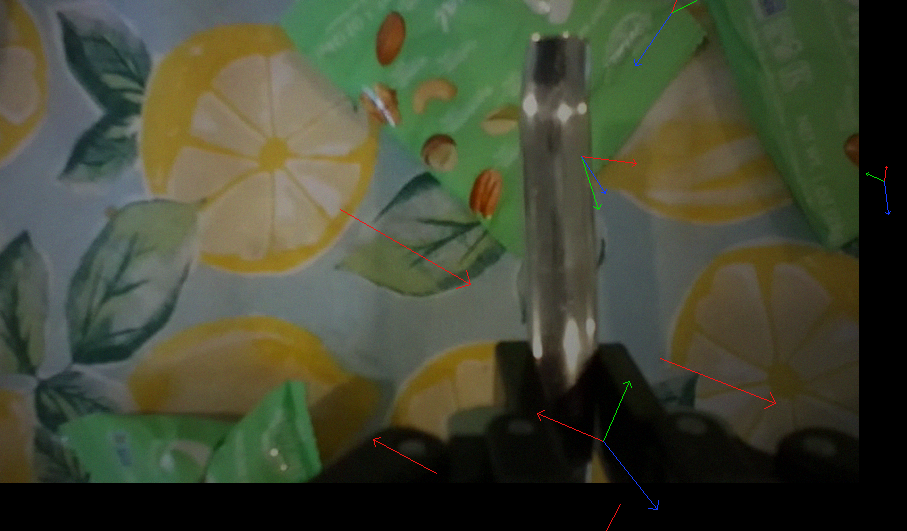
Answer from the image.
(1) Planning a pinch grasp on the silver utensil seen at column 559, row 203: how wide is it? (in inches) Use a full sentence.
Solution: The silver utensil seen at column 559, row 203 measures 0.6 inches across.
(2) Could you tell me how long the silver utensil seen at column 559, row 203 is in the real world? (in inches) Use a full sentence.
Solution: The longest measurement of the silver utensil seen at column 559, row 203 is around 3.0 inches.
